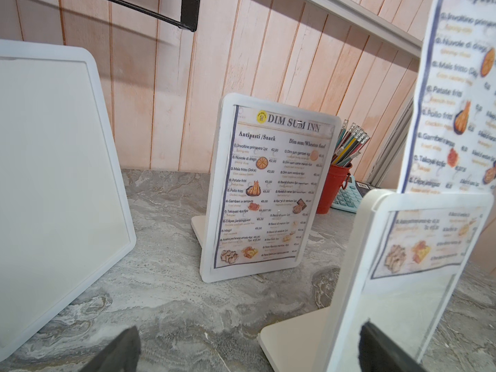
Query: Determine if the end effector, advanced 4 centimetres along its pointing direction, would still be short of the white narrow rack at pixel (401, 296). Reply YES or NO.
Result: YES.
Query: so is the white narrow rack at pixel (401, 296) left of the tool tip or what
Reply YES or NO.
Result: NO.
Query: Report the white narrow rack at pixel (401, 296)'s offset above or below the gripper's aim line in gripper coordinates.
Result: Down: 4.7 centimetres.
